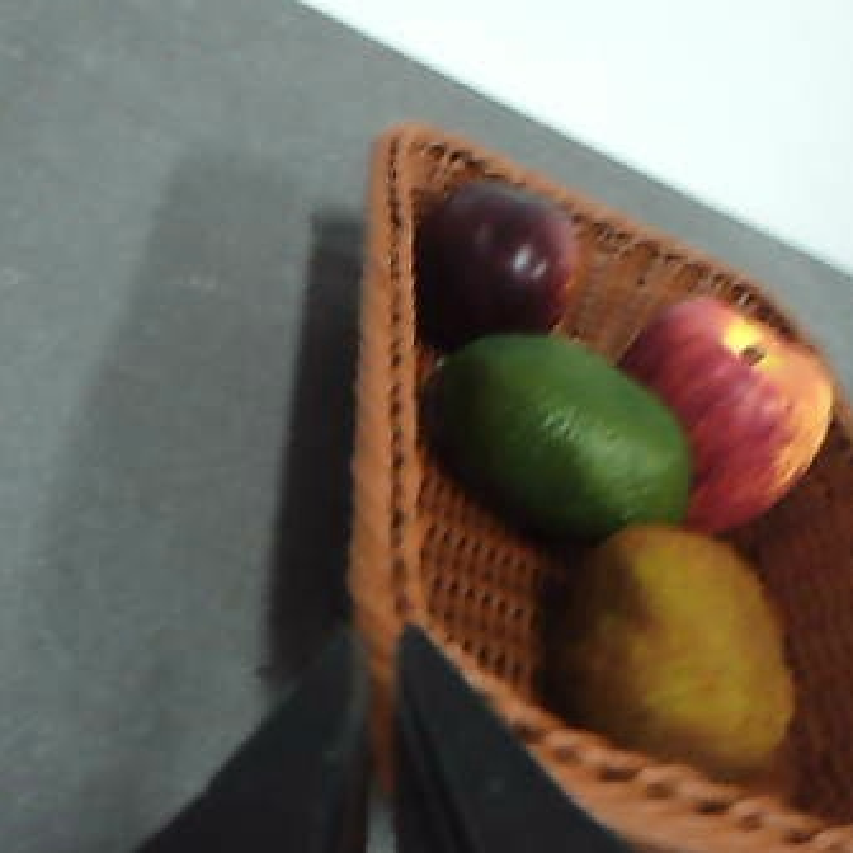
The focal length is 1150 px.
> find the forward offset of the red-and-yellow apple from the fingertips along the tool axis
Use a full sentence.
Along where the gripper points, the separation between its tips and the red-and-yellow apple is 0.229m.
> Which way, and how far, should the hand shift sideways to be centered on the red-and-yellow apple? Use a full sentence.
The lateral move that lines the hand up with the red-and-yellow apple is 0.108m right.
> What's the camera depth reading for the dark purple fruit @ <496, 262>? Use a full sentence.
Looking through the camera, the dark purple fruit @ <496, 262> is about 0.388m away.
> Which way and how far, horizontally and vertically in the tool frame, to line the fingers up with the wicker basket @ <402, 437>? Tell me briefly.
Move 0.004m right and 0.035m down.
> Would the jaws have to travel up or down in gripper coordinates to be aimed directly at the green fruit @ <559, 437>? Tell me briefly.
The gripper should go down.
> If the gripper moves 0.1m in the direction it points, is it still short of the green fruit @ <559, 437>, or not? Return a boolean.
True
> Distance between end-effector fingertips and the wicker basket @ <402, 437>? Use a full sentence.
From the end effector fingertips to the wicker basket it is 0.149m.
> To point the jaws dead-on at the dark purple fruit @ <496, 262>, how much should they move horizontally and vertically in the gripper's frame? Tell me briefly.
Shift 0.037m right and 0.025m down.
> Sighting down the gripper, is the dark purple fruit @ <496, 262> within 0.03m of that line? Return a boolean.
False
